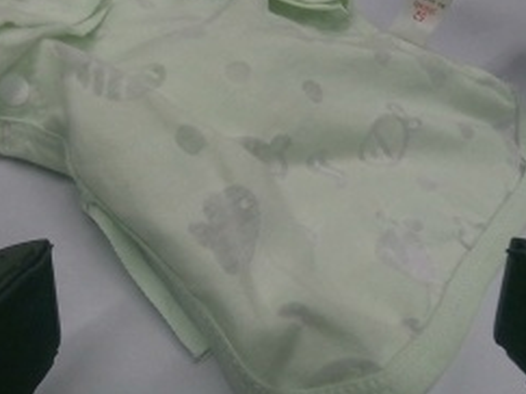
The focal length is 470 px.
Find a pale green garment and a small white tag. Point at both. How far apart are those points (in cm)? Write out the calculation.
Pale green garment: pixel (306, 165), depth ≈ 17.0 cm
Small white tag: pixel (416, 22), depth ≈ 22.4 cm
Difference across the image ≈ 9.8 cm
Depth difference = 22.4 − 17.0 = 5.4 cm
Straight-line distance = √(difference across the image² + depth difference²) = √(9.8² + 5.4²) = 11.2 cm
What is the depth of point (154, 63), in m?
0.157
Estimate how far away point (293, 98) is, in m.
0.161
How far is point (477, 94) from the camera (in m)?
0.201
